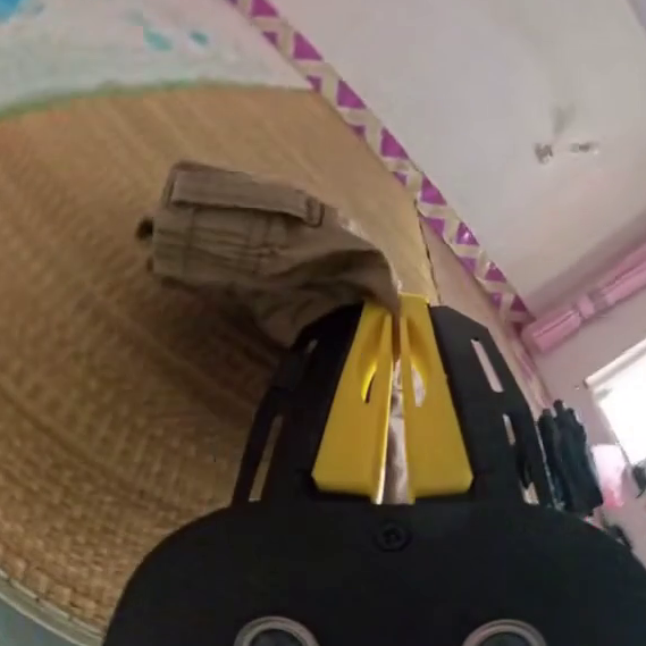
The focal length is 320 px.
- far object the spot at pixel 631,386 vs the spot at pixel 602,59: The spot at pixel 631,386.
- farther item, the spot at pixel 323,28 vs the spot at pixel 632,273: The spot at pixel 632,273.
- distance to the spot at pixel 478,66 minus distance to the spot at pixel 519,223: -0.7 meters.
